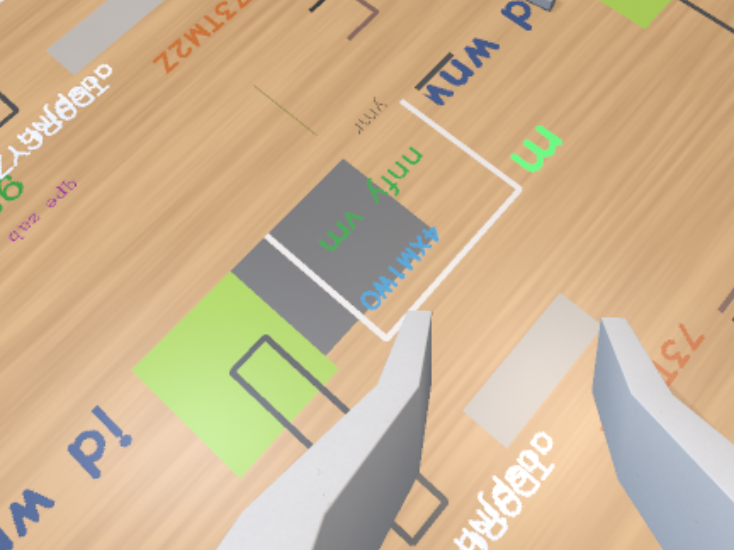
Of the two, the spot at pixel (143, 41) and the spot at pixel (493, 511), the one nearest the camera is the spot at pixel (493, 511).
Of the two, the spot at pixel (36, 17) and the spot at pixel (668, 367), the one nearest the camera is the spot at pixel (668, 367).
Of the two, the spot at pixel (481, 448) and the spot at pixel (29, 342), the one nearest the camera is the spot at pixel (481, 448).
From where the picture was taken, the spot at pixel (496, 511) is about 21 centimetres away.
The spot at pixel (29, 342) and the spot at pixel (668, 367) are 24 centimetres apart.
